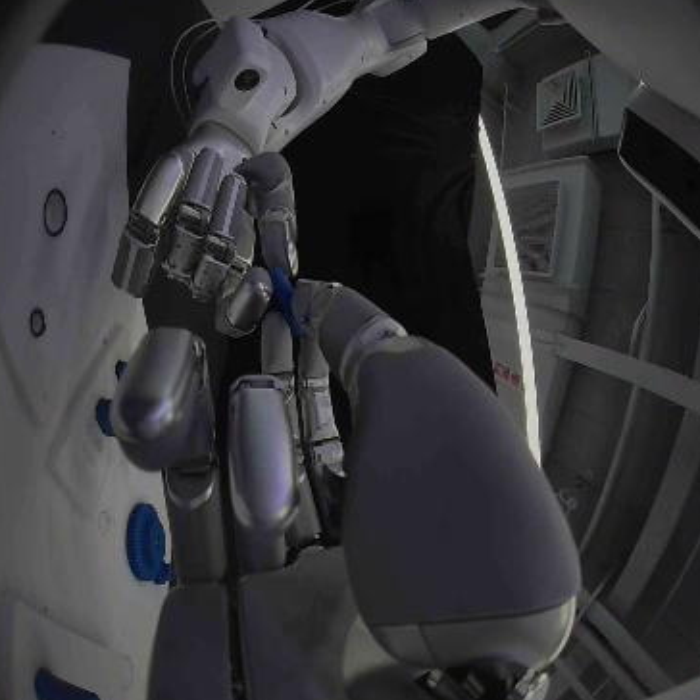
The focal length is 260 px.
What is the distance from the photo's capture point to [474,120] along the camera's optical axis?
1157mm

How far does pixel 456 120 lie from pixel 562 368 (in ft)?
5.87

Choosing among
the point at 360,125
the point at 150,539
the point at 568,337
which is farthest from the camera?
the point at 568,337

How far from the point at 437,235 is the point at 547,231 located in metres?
1.58

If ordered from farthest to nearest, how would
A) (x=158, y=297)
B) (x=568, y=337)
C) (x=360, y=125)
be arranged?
(x=568, y=337)
(x=360, y=125)
(x=158, y=297)

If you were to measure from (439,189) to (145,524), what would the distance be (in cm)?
137.8

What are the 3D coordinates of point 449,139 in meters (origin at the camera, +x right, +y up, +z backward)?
(0.488, 0.887, -1.130)

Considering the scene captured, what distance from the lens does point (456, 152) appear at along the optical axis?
3.780ft

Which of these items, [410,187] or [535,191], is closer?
[410,187]

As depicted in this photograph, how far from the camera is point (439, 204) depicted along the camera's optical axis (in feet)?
3.78

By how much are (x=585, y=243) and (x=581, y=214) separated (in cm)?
20.0

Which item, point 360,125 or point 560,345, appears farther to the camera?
point 560,345

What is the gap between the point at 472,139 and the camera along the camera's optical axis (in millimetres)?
1169

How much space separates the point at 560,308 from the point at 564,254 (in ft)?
1.28

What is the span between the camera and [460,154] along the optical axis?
3.811 ft

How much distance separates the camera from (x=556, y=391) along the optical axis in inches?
71.40

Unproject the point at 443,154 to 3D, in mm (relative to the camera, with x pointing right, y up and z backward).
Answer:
(451, 802, -1132)

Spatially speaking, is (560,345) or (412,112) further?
(560,345)

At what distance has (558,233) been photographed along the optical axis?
1751 mm

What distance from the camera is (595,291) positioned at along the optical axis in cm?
152.9

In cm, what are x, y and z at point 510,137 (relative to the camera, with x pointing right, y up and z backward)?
(168.4, 192.2, -217.1)

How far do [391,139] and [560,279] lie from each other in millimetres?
1759

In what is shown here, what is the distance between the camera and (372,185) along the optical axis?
3.348 feet
